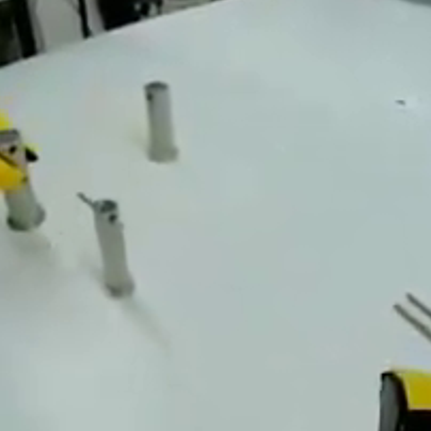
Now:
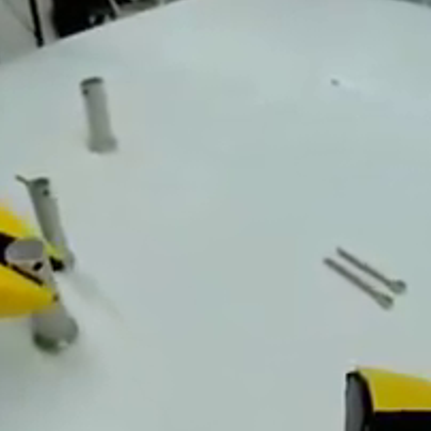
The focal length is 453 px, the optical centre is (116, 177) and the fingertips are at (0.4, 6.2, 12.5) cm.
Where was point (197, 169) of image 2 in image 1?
[262, 190]
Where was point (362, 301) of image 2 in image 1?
[429, 351]
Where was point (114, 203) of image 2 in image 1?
[172, 216]
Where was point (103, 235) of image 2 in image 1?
[159, 250]
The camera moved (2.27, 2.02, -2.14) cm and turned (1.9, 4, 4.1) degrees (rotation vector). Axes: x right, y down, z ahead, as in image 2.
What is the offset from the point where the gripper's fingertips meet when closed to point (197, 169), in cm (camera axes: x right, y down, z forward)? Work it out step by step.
In image 1: (262, 190)
Lens distortion: too large to triangulate
Estimated depth ≈ 35.9 cm
Right of the camera = (x − centre x) × depth / focal length = (197 − 116) × 35.9 / 453 = 6.4 cm
Down from the camera = (y − centre y) × depth / focal length = (169 − 177) × 35.9 / 453 = -0.6 cm
From the fingertips = (right, down, depth) − fingertips = (6.4, -0.6, 35.9) − (0.4, 6.2, 12.5) = (6.0, -6.8, 23.4) cm
If I closed now, would that point be between the fingertips? no
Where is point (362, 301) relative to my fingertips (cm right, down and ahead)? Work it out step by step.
In image 1: (429, 351)
Lens distortion: too large to triangulate
Estimated depth ≈ 22.0 cm
Right of the camera ≈ 13.8 cm
Down from the camera ≈ 7.0 cm
From the fingertips = (right, down, depth) − fingertips = (13.8, 7.0, 22.0) − (0.4, 6.2, 12.5) = (13.4, 0.8, 9.5) cm
If I closed now, would that point be between the fingertips? no
